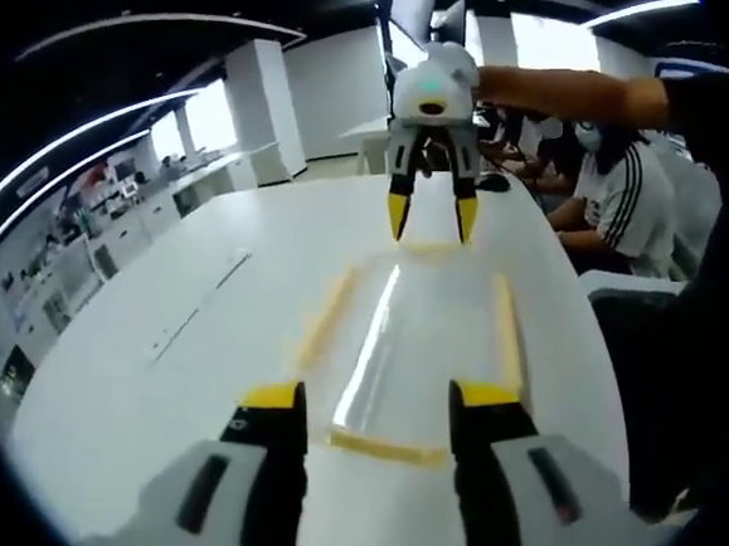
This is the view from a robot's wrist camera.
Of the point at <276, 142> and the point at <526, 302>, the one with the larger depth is the point at <276, 142>.
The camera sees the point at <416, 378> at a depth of 231 millimeters.
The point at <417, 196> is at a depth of 574 millimeters.
